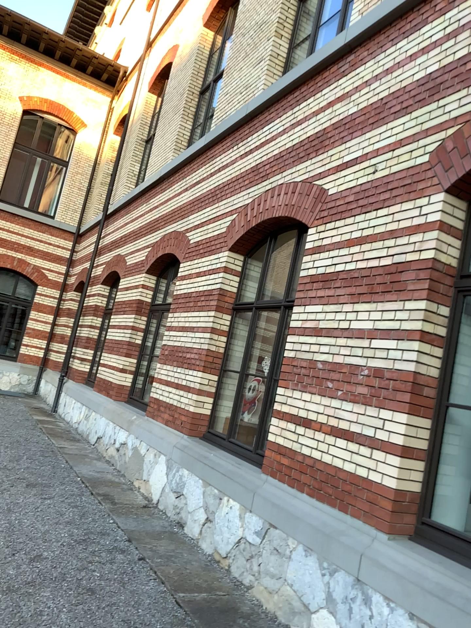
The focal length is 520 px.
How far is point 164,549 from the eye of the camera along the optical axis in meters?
4.69

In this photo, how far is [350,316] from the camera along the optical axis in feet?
13.7

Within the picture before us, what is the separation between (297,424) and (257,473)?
2.19 ft

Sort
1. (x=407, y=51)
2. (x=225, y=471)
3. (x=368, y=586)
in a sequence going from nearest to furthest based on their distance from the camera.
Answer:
(x=368, y=586), (x=407, y=51), (x=225, y=471)

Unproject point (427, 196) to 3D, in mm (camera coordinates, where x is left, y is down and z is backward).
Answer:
(-1384, -799, -3740)

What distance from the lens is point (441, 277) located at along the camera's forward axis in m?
3.51

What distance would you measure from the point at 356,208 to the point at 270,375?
1723 mm

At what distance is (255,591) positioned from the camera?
4109 millimetres

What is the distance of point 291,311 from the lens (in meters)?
4.89

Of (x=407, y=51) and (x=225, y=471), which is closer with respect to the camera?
(x=407, y=51)

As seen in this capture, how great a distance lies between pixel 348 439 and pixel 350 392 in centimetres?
35

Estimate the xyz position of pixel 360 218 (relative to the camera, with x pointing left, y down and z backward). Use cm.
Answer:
(-106, -75, -436)

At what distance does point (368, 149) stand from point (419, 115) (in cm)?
57

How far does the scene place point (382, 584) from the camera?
123 inches

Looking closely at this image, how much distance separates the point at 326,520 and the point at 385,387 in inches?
41.1

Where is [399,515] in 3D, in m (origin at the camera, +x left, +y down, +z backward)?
(-1.07, 1.34, -3.36)

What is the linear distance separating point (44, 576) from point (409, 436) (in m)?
2.79

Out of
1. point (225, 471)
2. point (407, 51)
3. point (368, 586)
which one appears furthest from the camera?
point (225, 471)

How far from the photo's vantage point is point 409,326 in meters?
3.67

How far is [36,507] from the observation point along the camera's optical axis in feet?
16.4

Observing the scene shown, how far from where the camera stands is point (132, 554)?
4484 millimetres
